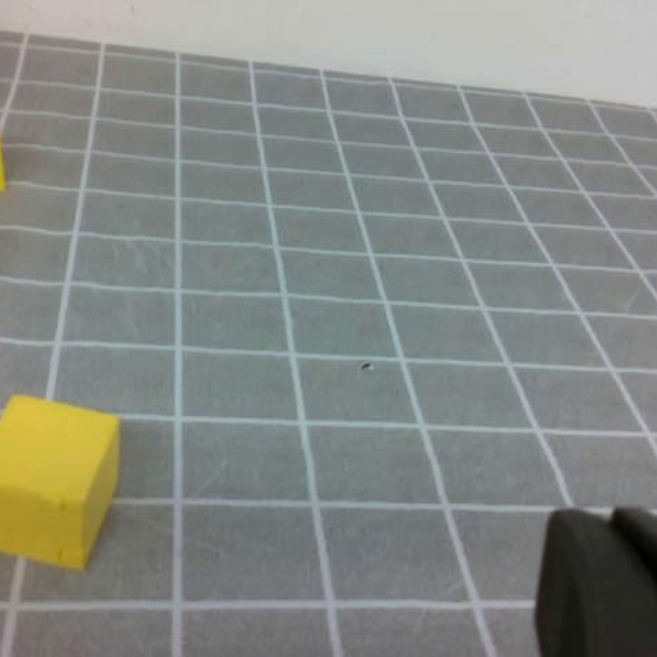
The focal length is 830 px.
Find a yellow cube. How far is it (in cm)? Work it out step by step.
Position in the image: (44, 475)
Edges: (23, 555), (59, 403)
Apparent size = √((59 - 23)² + (555 - 403)²) = 156 px
True size ≈ 4.8 cm
Distance from the camera = focal length · true size / apparent size = 830 · 4.8 / 156 = 25.5 cm
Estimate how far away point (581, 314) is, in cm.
40.2
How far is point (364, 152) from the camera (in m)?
0.49
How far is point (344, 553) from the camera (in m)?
0.28
